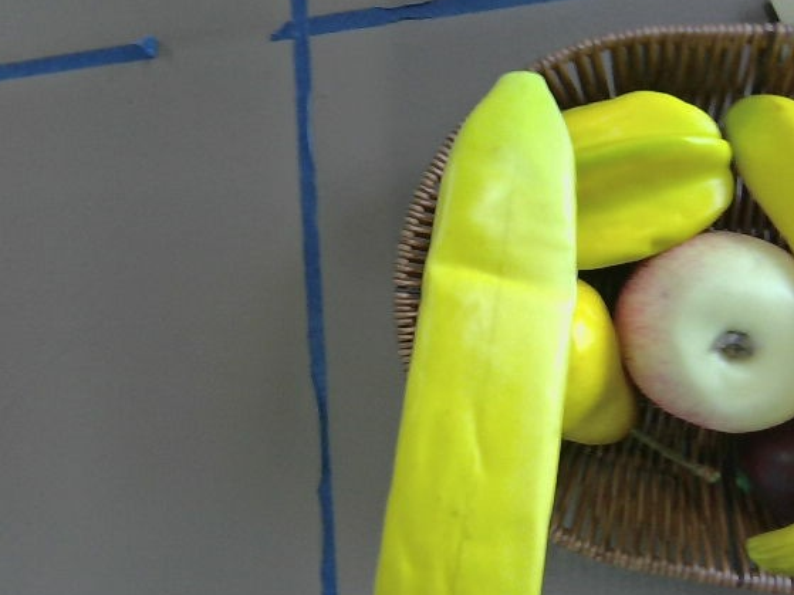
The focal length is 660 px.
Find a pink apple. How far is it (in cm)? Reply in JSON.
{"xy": [725, 334], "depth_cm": 25.5}
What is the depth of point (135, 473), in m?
0.443
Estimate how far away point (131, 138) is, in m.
0.434
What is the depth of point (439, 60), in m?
0.371
